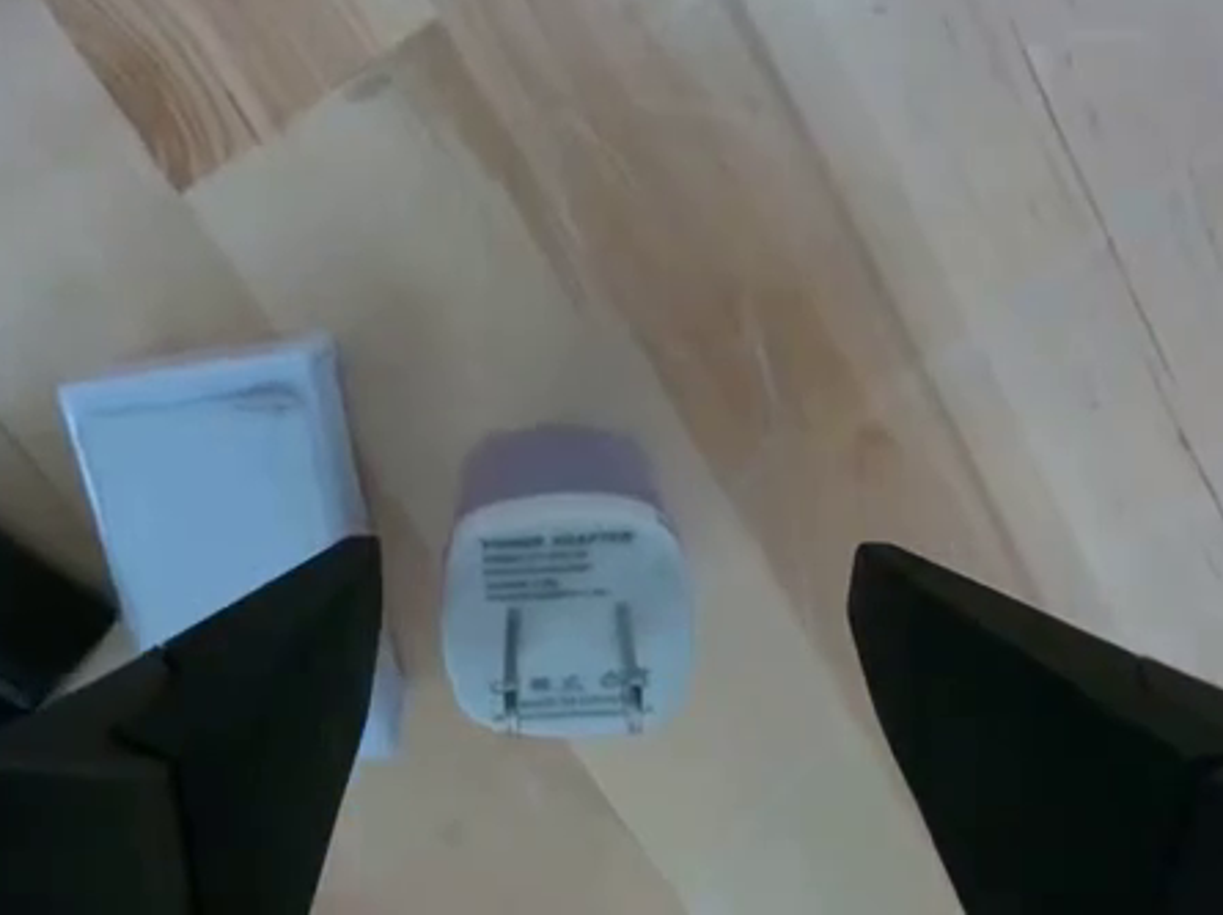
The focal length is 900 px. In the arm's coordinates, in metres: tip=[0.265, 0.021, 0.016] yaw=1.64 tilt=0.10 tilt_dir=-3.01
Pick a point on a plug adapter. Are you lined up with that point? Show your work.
Plug adapter: at (562, 616)
Going straight down, the gripper lands at: (624, 579)
Offset right in the image ≈ -0.008 m
Offset up in the image ≈ -0.003 m
Image right, in the arm's axes = (cos(yaw), sin(yaw)) = (cos(1.64), sin(1.64)) = (-0.069, 0.998)
Image up, in the arm's axes = (-sin(yaw), cos(yaw)) = (-0.998, -0.069)
Move = offset right × image right + offset up × image up = -0.008 × (-0.069, 0.998) + (-0.003) × (-0.998, -0.069) = (0.004, -0.008) m
Target = tip + move = (0.265, 0.021) + (0.004, -0.008) = (0.269, 0.013) m
Length of the move = √(0.004² + (-0.008)²) = 0.009 m
Lined up (within 0.02 m)? 0.009 < 0.02, so yes
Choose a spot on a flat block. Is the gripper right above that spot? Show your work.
Flat block: at (226, 490)
Going straight down, the gripper lands at: (624, 579)
Offset right in the image ≈ -0.053 m
Offset up in the image ≈ 0.007 m
Image right, in the arm's axes = (cos(yaw), sin(yaw)) = (cos(1.64), sin(1.64)) = (-0.069, 0.998)
Image up, in the arm's axes = (-sin(yaw), cos(yaw)) = (-0.998, -0.069)
Move = offset right × image right + offset up × image up = -0.053 × (-0.069, 0.998) + 0.007 × (-0.998, -0.069) = (-0.003, -0.053) m
Target = tip + move = (0.265, 0.021) + (-0.003, -0.053) = (0.262, -0.032) m
Length of the move = √((-0.003)² + (-0.053)²) = 0.053 m
Lined up (within 0.02 m)? 0.053 ≥ 0.02, so no
